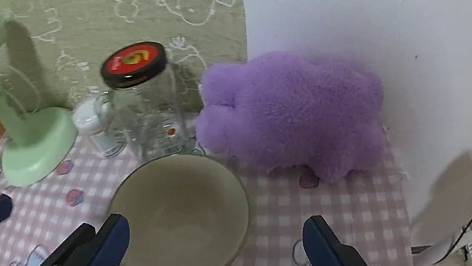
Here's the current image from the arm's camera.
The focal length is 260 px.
> Find the true width of the purple plush toy. Use inches. Roughly is fine. Tell me briefly.
Roughly 5 inches.
> Camera-wise, the purple plush toy or the small white-capped container, which is closer? Tell me briefly.
The purple plush toy is closer.
> what's the real distance the small white-capped container seen at column 88, row 118 to the purple plush toy seen at column 294, row 112
Use inches. Roughly is fine. Tell me briefly.
Approximately 10 inches.
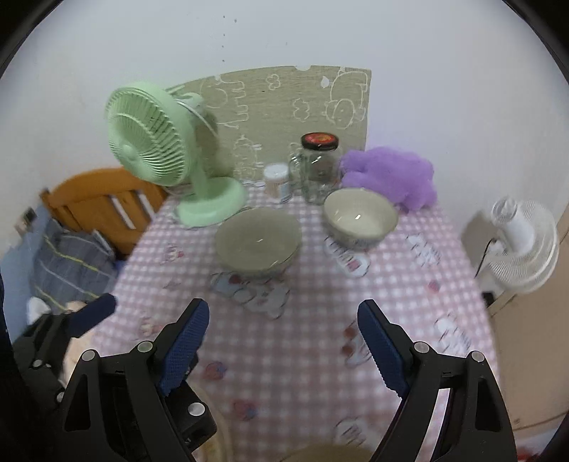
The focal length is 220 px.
> Find the true width of the grey-green bowl seen at column 259, row 242. Use inches. Roughly is fine. Tell me briefly.
Roughly 5 inches.
> Camera-wise, the green fan or the grey-green bowl seen at column 259, row 242, which is closer? Tell me briefly.
The green fan is closer.
> what's the real distance the green fan seen at column 157, row 146 to the grey-green bowl seen at column 259, row 242
Use inches. Roughly is fine. Tell me briefly.
Approximately 9 inches.
